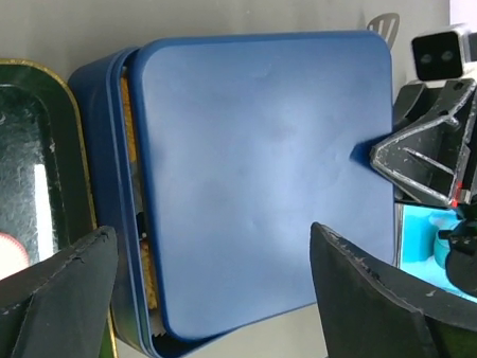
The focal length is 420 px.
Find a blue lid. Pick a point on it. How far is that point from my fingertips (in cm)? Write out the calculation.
Where the fingertips would meet: pixel (211, 235), depth ~ 14.9 cm
Blue lid: pixel (251, 123), depth ~ 24.5 cm
Forward = object depth - fingertip depth = 24.5 - 14.9 = 9.6 cm
Right of the fingertips ~ 2.4 cm
Down from the fingertips ~ -5.4 cm
Distance = sqrt(forward**2 + right**2 + down**2) = sqrt(9.6**2 + 2.4**2 + (-5.4)**2) = 11.3 cm
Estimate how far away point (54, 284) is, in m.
0.093
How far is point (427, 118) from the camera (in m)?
0.303
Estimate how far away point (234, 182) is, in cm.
24.4
